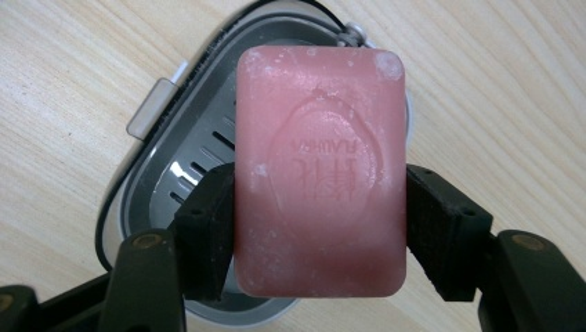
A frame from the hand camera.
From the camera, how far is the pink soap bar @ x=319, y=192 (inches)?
approx. 3.3 in
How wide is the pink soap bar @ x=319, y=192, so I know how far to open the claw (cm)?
approx. 4.8 cm
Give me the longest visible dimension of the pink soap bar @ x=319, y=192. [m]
approx. 0.070 m
